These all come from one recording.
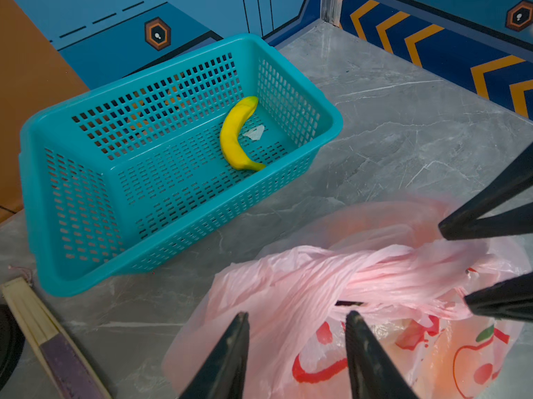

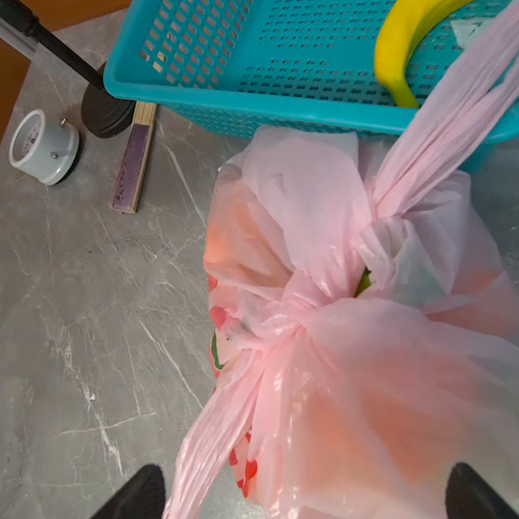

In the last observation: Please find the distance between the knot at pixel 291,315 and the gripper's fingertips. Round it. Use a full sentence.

The gap from the gripper tips to the knot at pixel 291,315 is around 0.06 m.

